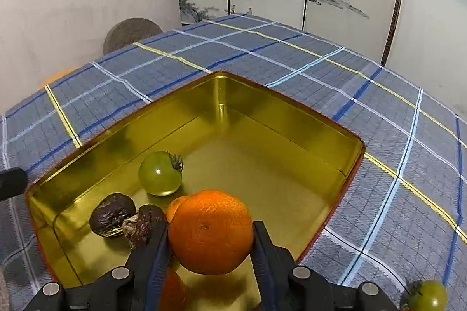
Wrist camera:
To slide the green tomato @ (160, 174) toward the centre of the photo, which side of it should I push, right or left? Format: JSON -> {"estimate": "left"}
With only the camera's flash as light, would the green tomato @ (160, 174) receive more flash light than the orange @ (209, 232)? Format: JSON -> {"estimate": "no"}
